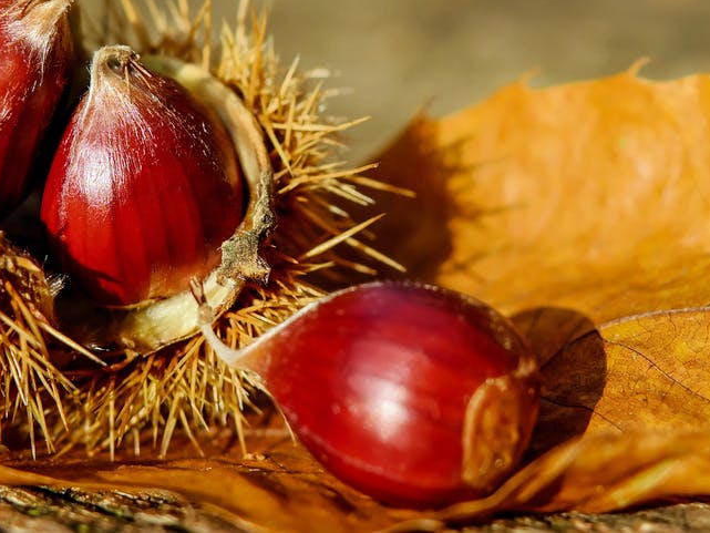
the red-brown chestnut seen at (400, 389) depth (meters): 0.15
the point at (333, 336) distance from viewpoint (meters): 0.15
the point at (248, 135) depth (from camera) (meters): 0.18
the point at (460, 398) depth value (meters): 0.14
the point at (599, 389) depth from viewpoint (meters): 0.16
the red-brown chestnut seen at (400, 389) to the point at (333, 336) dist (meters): 0.01
